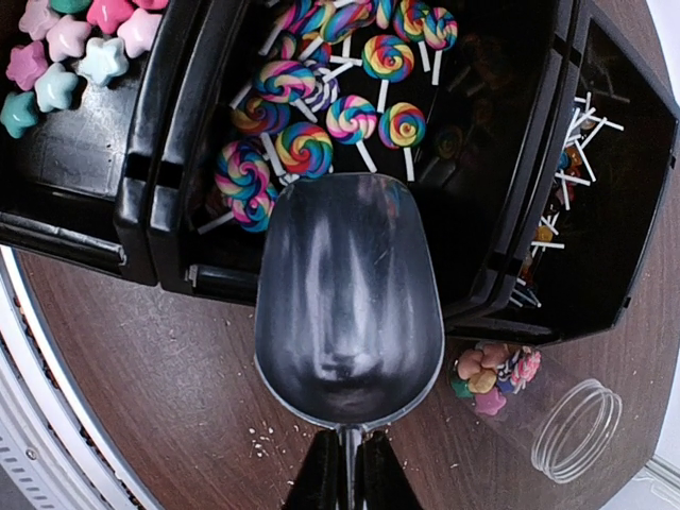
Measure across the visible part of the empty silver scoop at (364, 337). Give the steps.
True size ≈ 5.7 cm
Edges: (256, 337), (443, 337)
Size in pixels = 443 − 256 = 187 px
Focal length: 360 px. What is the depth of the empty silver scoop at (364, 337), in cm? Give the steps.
Distance from the camera = focal length × true size / size in pixels = 360 × 5.7 / 187 = 11.0 cm
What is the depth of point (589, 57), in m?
0.138
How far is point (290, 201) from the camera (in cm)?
13.0
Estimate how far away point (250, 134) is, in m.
0.148
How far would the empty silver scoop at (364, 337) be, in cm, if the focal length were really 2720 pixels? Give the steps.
Distance from the camera = focal length × true size / size in pixels = 2720 × 5.7 / 187 = 82.9 cm
